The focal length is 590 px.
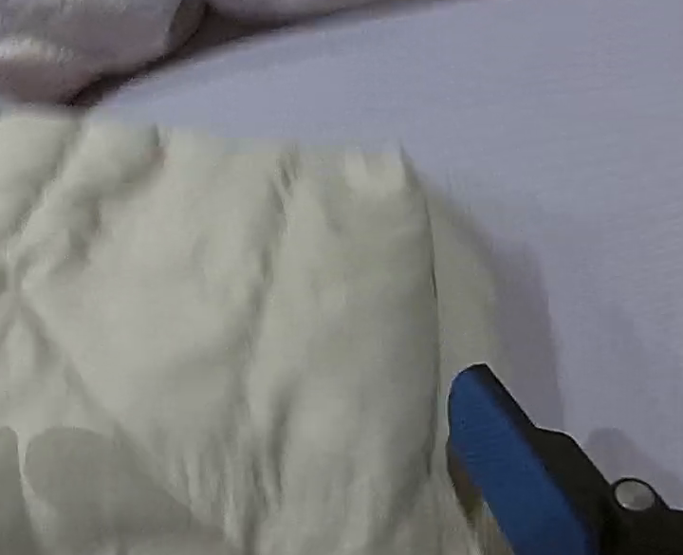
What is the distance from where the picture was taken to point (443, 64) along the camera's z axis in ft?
0.88

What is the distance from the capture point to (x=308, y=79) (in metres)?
0.29

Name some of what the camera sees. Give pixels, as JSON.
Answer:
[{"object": "jacket", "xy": [115, 313]}]

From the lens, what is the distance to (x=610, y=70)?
0.782ft

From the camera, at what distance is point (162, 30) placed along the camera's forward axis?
1.000 feet

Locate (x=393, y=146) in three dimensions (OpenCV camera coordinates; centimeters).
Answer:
(2.4, -5.6, 25.2)

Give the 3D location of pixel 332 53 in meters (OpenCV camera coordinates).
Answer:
(-0.002, -0.116, 0.292)

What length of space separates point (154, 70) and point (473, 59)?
19.4cm

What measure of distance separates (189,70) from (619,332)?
26.8 cm

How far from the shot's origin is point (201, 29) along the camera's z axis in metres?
0.34

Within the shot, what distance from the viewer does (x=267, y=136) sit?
27.6 cm

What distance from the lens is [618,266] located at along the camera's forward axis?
0.651 feet

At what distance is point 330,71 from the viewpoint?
286mm

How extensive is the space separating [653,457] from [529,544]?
0.352 feet

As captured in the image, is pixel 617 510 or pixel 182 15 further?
pixel 182 15

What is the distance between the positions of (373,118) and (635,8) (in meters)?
0.15

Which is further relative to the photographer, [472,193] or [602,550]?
[472,193]

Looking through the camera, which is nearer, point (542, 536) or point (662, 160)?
point (542, 536)
